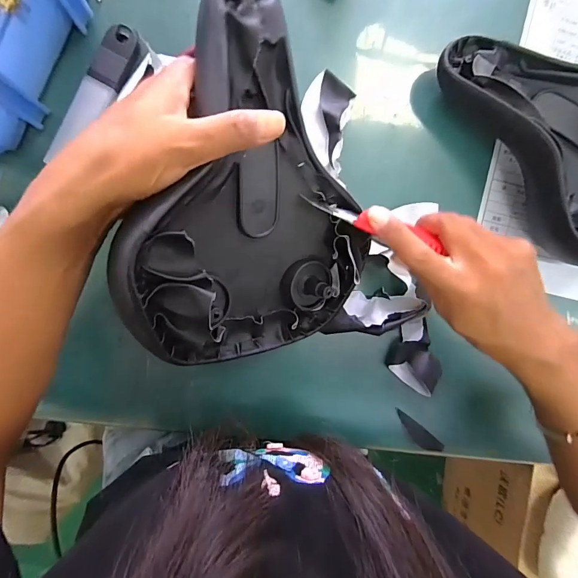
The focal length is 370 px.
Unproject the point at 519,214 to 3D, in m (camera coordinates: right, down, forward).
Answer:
(0.228, -0.074, 0.362)

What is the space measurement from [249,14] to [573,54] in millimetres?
341

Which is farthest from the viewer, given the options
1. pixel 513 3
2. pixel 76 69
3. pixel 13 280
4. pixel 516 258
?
pixel 513 3

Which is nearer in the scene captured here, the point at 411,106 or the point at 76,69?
the point at 76,69

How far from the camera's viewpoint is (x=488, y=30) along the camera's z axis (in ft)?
1.147

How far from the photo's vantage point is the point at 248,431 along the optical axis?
363 mm

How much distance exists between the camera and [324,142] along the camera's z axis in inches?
13.01

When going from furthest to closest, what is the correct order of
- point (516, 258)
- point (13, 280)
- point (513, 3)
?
1. point (513, 3)
2. point (516, 258)
3. point (13, 280)

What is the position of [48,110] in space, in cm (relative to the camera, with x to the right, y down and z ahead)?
(-20.0, -14.9, 30.5)

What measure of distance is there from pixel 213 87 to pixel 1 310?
0.173m

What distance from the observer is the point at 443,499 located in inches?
46.74

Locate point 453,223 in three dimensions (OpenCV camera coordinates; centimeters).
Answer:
(11.2, -4.4, 24.8)

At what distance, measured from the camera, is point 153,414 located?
0.349 meters

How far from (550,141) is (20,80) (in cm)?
41.3

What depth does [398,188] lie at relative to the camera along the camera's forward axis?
34.5 centimetres

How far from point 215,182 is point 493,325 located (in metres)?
0.201

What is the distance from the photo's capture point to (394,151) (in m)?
0.346

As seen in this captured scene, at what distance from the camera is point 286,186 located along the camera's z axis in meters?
0.262

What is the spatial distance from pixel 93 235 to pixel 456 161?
324 millimetres

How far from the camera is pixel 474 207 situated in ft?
1.180

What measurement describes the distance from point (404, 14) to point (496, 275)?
0.896ft

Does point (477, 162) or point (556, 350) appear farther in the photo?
point (477, 162)

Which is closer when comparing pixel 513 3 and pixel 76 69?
pixel 76 69
